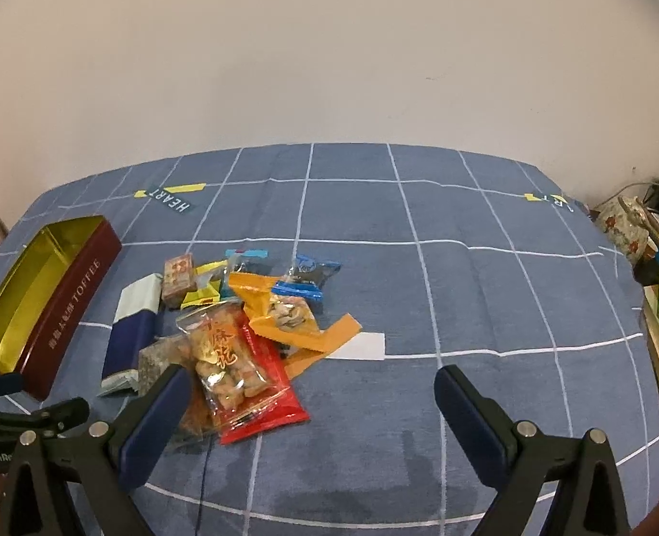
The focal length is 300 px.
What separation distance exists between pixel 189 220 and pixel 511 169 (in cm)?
51.4

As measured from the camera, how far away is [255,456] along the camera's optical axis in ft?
0.541

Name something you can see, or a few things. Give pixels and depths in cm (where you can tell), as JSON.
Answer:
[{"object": "orange bag", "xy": [279, 312], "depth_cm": 20.6}, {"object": "floral pot", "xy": [625, 230]}, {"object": "blue checked cloth", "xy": [462, 292], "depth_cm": 25.4}, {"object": "blue-ended sweet", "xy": [303, 278], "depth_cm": 25.2}]

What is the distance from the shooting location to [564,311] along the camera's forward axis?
233 millimetres

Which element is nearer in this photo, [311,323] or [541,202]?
[311,323]

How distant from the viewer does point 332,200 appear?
0.358 meters

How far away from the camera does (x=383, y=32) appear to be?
33.3 centimetres

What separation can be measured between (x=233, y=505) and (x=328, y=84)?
520 millimetres

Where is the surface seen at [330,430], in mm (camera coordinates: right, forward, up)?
(2, 179, -110)

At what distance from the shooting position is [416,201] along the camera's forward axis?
35.3 cm

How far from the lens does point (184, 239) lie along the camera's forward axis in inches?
12.56

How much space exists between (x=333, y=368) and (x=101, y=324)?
242 millimetres

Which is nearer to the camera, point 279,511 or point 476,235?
point 279,511

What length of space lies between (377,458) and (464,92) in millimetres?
504

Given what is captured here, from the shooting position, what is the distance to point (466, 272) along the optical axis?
0.888 ft

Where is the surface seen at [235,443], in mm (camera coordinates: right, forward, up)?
(-64, 170, -121)

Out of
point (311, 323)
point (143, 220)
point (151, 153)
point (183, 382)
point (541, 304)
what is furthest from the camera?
point (151, 153)

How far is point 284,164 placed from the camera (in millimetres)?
426
